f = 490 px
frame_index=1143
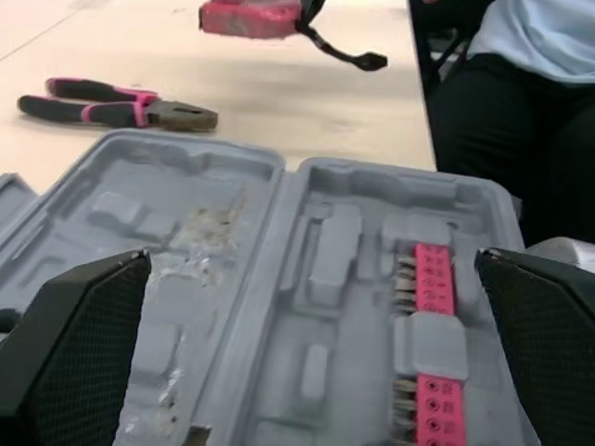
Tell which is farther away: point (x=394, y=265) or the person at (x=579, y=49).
The person at (x=579, y=49).
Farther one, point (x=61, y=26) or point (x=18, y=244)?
Point (x=61, y=26).
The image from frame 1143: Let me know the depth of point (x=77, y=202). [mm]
270 millimeters.
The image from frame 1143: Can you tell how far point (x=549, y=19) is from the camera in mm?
843 millimeters.
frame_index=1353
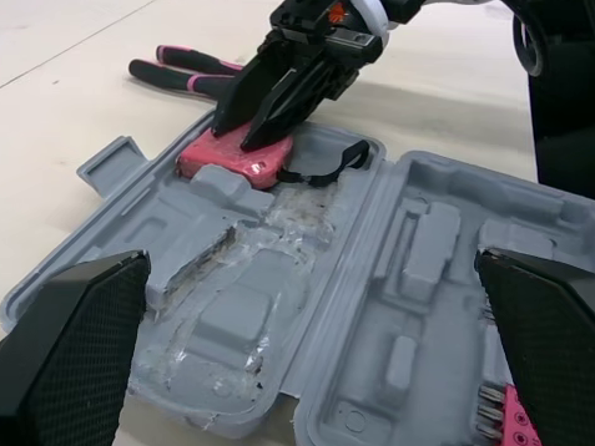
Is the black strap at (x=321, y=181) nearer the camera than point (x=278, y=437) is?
No.
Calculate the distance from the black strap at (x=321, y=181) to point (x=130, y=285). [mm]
207 millimeters.
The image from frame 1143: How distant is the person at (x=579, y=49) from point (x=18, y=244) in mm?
901 millimeters.
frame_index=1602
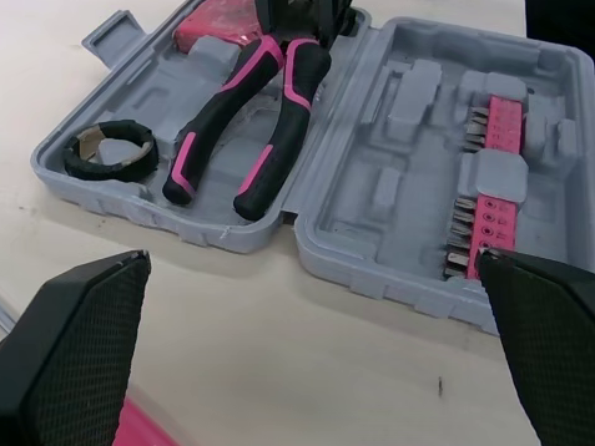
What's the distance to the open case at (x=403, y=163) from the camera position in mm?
237 millimeters.
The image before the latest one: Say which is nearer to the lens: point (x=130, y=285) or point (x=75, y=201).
Point (x=130, y=285).
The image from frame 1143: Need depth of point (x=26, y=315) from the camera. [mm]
66 millimeters.
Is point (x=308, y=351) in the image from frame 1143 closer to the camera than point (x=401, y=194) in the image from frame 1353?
Yes.
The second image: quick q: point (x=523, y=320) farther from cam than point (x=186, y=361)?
No.
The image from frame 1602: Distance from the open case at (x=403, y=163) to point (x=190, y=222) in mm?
106 millimeters.
